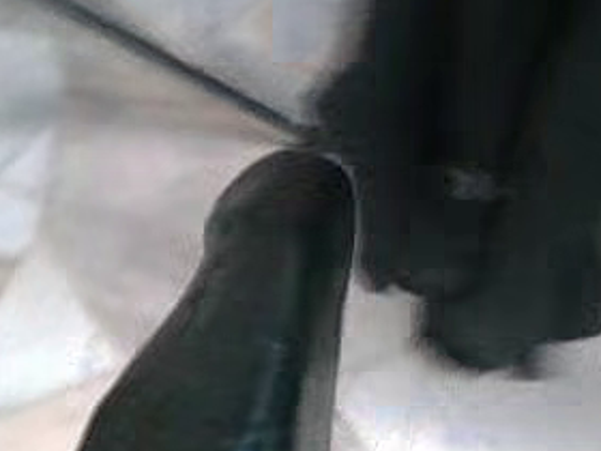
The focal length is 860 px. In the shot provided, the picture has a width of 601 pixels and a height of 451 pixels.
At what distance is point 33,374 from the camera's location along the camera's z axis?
866mm

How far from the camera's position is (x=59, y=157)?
935 mm

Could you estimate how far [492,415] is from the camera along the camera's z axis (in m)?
0.77

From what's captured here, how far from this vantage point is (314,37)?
938 mm

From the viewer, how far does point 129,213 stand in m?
0.90

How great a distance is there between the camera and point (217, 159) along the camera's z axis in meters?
0.91

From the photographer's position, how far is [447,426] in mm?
775

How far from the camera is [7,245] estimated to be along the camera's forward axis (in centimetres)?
91.4
